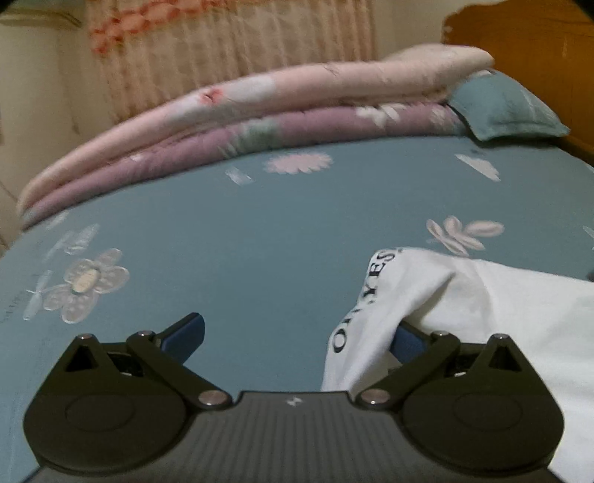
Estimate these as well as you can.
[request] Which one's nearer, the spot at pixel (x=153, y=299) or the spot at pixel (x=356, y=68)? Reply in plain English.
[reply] the spot at pixel (x=153, y=299)
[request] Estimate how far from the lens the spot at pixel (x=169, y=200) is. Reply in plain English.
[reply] Looks like 20.9 inches.
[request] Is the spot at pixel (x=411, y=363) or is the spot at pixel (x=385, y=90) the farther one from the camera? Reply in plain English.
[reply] It would be the spot at pixel (x=385, y=90).
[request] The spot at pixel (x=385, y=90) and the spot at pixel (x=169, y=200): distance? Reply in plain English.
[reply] About 24.4 inches apart.
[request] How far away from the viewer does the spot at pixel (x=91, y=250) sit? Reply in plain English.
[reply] 16.3 inches, roughly.
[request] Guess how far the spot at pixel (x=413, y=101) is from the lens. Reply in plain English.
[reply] The depth is 26.1 inches.
